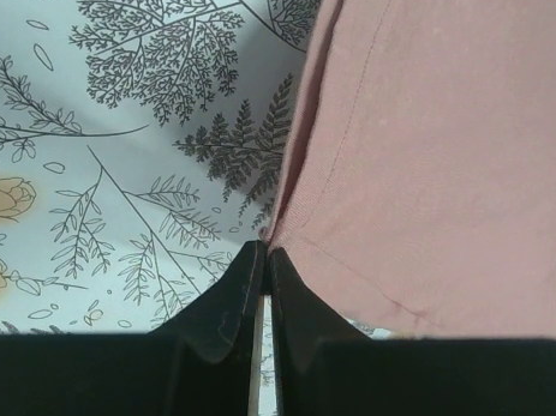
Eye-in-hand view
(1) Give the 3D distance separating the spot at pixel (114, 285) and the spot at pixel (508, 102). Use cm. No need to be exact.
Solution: 23 centimetres
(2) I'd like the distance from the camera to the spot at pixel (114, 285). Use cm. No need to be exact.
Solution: 20 centimetres
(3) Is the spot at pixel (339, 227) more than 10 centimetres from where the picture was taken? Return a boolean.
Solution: true
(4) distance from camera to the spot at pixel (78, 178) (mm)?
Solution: 168 millimetres
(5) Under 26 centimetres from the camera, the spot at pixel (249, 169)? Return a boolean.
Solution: true
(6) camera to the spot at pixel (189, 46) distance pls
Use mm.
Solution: 161 millimetres
